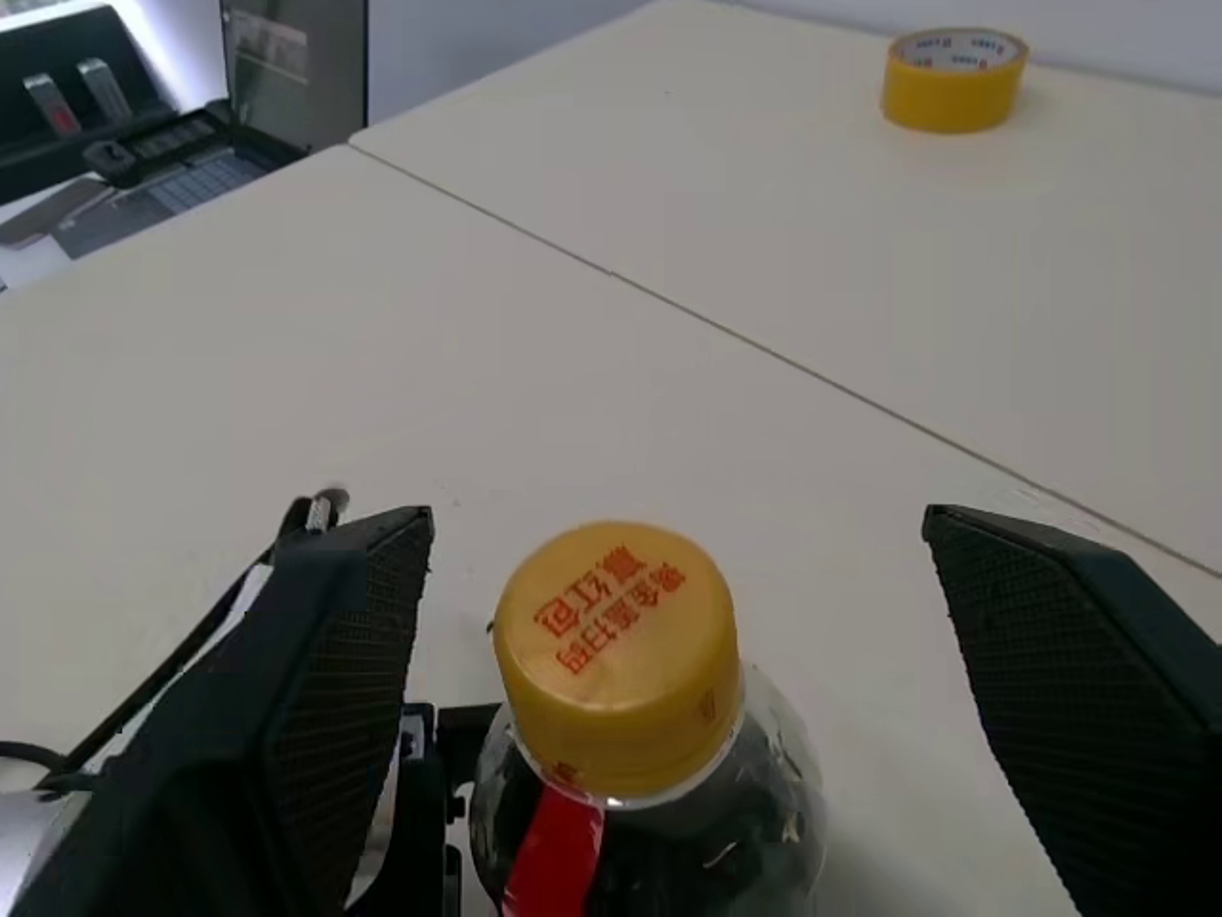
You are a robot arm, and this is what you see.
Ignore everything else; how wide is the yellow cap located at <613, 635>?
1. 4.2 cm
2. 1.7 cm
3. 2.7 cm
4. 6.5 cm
3
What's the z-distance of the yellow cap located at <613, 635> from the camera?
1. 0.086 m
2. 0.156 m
1
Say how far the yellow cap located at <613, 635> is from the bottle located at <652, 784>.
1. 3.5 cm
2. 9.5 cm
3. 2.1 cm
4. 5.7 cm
3
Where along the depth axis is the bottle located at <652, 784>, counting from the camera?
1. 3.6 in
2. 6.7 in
1
